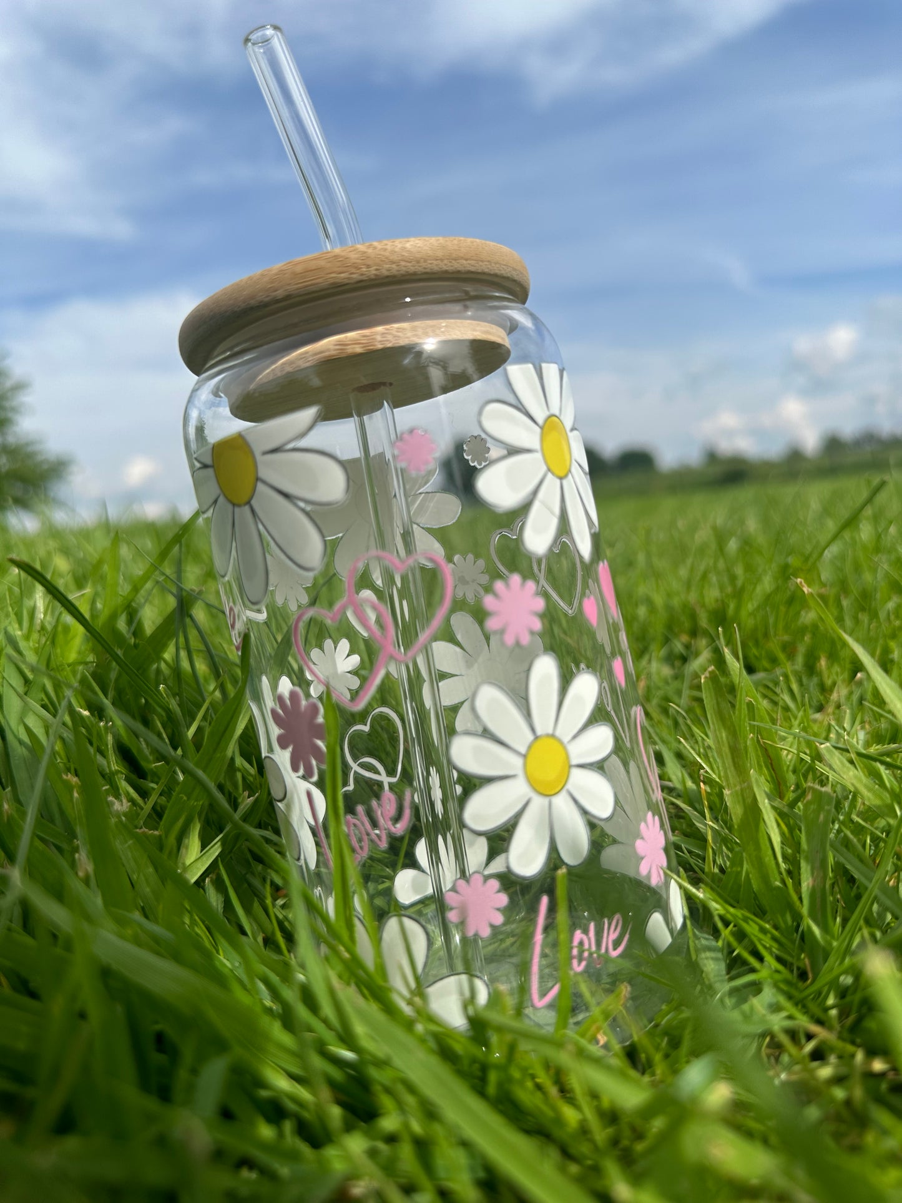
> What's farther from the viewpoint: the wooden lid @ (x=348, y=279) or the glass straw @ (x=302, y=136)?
the glass straw
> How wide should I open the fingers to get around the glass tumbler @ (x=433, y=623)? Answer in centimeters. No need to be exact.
7 cm
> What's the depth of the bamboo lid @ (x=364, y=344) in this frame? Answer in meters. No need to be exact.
0.23 m
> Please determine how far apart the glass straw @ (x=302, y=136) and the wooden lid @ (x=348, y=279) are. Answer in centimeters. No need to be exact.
6 cm
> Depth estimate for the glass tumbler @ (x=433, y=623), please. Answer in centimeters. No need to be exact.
24 cm
